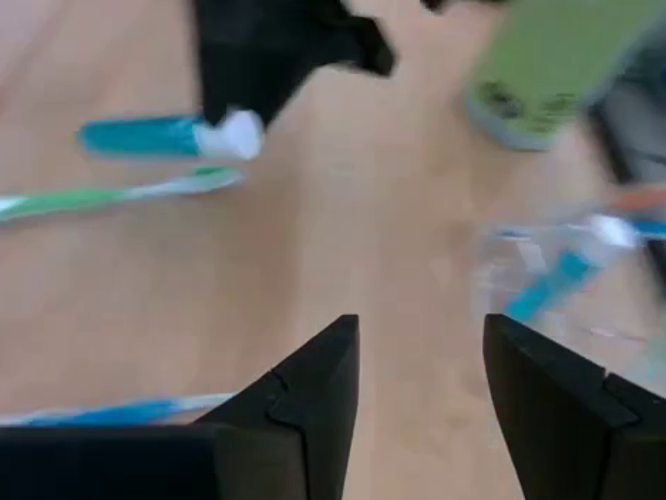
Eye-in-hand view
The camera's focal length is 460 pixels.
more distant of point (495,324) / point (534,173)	point (534,173)
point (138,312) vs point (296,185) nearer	point (138,312)
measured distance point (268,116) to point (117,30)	209mm
